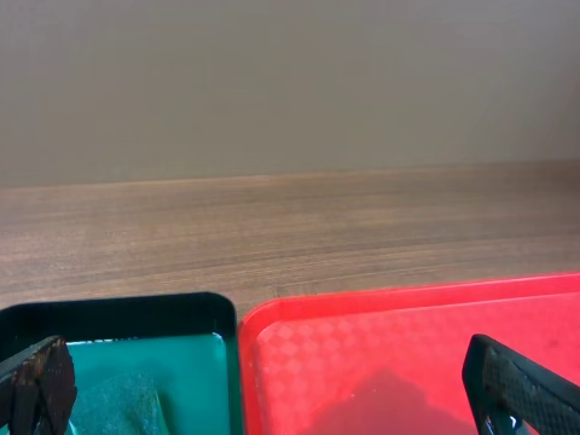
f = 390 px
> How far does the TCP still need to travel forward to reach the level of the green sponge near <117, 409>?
~0.108 meters
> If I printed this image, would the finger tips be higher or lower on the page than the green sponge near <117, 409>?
higher
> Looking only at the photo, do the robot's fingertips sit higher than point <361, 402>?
yes
